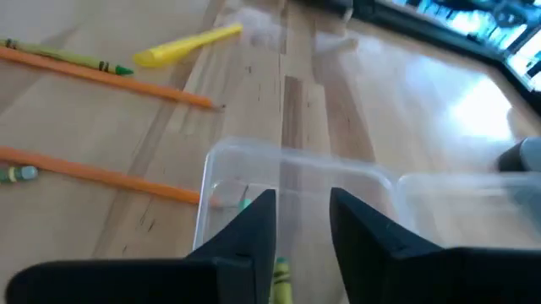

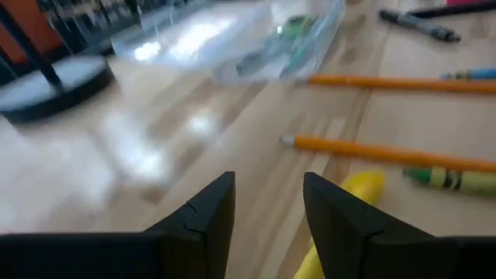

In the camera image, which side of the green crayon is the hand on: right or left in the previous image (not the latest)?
Right.
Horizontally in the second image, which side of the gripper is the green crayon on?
Right.
